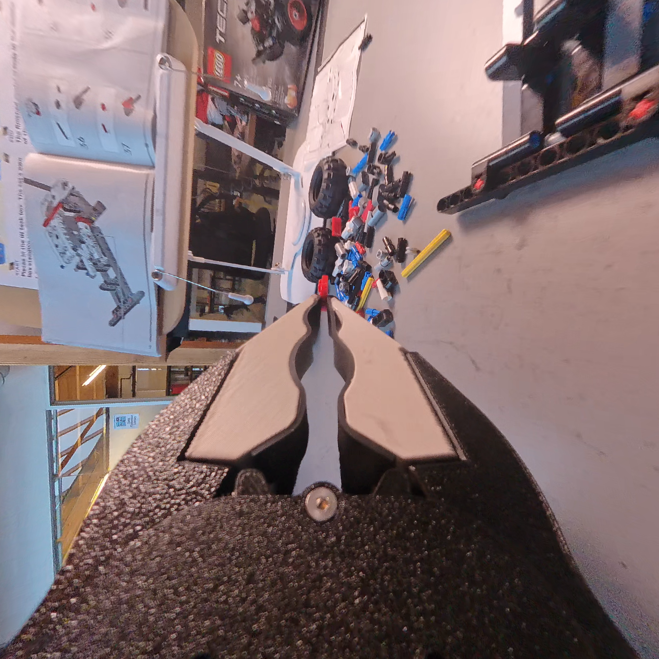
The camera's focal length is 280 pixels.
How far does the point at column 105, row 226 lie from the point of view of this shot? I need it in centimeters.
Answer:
27.3 centimetres.
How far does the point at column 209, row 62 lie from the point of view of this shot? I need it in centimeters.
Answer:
37.7 centimetres.
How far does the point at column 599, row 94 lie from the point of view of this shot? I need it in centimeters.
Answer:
8.2 centimetres.
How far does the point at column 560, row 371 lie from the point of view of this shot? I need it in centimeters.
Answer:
10.1 centimetres.
